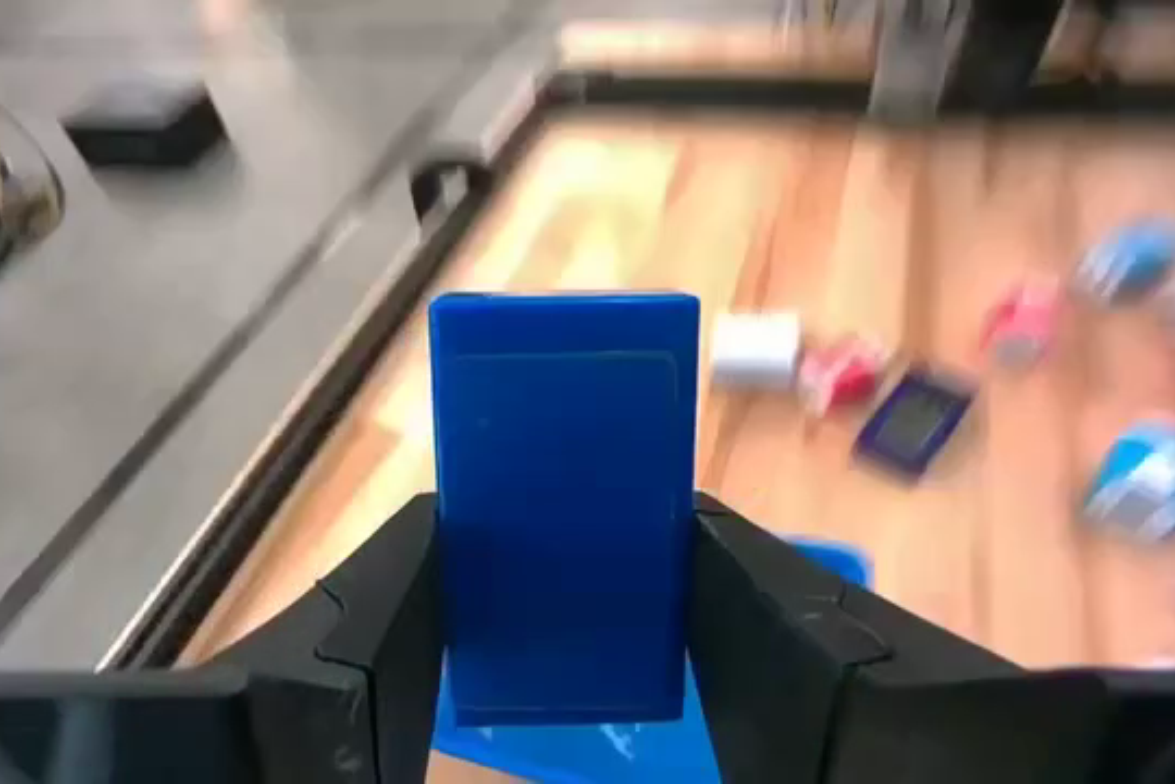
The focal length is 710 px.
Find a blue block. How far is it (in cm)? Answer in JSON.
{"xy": [562, 369], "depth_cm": 8.9}
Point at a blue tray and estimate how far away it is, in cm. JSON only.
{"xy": [586, 752], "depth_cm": 25.7}
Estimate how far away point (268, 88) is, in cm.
294.3
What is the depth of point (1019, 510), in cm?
33.4
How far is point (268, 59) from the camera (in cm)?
313.6
